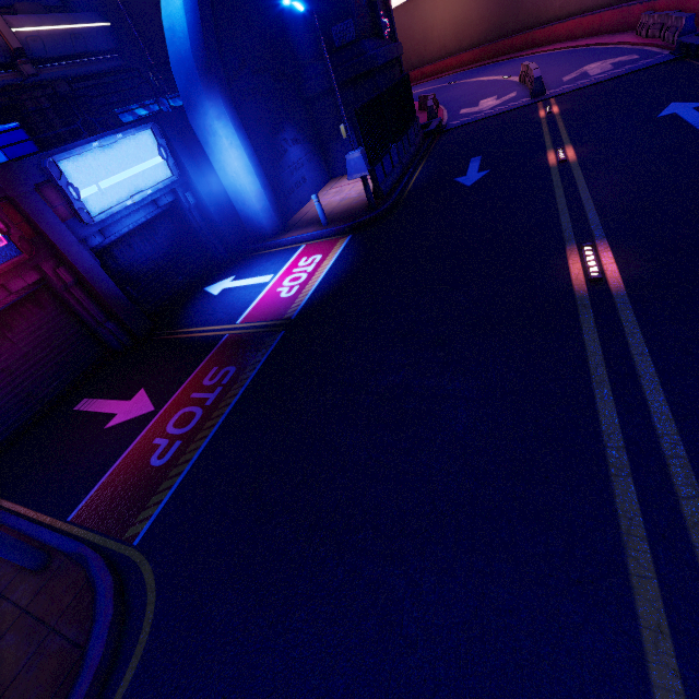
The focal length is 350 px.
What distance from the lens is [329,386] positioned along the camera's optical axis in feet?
19.7

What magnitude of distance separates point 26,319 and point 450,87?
34822mm

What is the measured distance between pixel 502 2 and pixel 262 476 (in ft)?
150

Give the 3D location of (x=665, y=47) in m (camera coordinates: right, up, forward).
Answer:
(14.06, 13.43, 15.54)

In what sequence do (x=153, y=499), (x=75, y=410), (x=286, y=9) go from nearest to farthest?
1. (x=153, y=499)
2. (x=75, y=410)
3. (x=286, y=9)

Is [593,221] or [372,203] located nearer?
[593,221]

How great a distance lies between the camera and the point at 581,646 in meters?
2.71

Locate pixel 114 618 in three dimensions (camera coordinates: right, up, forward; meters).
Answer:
(-2.68, -3.07, 3.98)

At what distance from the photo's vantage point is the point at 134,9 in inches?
559

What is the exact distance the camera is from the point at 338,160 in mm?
16844

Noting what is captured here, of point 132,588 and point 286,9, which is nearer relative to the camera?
point 132,588

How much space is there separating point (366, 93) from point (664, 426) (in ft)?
52.9

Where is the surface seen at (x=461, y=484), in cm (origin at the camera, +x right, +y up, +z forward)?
(127, -153, 397)

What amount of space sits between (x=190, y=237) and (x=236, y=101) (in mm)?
4868

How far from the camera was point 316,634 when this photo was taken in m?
3.35

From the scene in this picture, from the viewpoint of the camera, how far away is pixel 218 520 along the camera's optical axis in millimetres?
4691

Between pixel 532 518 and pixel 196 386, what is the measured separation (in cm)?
652

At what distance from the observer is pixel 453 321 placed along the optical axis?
619cm

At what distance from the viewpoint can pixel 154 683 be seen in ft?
11.5

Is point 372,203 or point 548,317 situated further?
point 372,203

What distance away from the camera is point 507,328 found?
18.4ft

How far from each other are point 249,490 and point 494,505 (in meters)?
3.18

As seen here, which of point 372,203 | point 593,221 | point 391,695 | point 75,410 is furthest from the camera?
point 372,203
